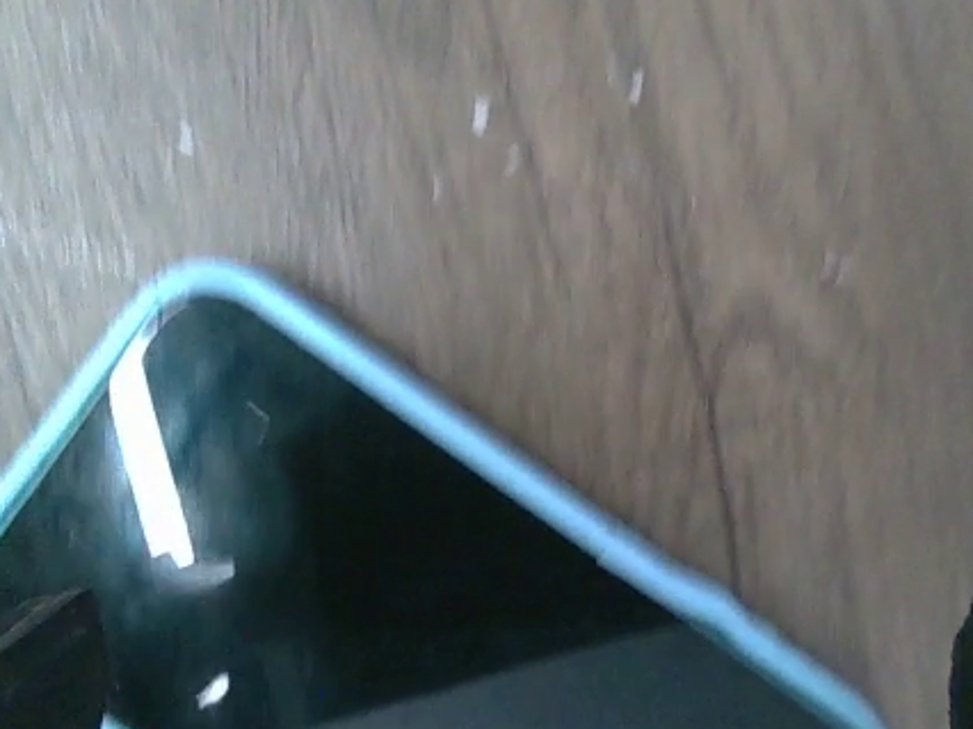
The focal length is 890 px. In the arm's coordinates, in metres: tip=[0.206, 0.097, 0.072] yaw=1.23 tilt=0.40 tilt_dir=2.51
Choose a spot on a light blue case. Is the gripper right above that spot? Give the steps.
Light blue case: pixel (624, 554)
Going straight down, the gripper lands at: (498, 532)
Gap right in the picture ≈ 0.021 m
Gap up in the picture ≈ -0.004 m
Picture right, in the arm's axes = (cos(yaw), sin(yaw)) = (cos(1.23), sin(1.23)) = (0.334, 0.942)
Picture up, in the arm's axes = (-sin(yaw), cos(yaw)) = (-0.942, 0.334)
Move = gap right × picture right + gap up × picture up = 0.021 × (0.334, 0.942) + (-0.004) × (-0.942, 0.334) = (0.011, 0.018) m
Goal = tip + move = (0.206, 0.097) + (0.011, 0.018) = (0.217, 0.115) m
Length of the move = √(0.011² + 0.018²) = 0.021 m
Lined up (within 0.02 m)? 0.021 ≥ 0.02, so no
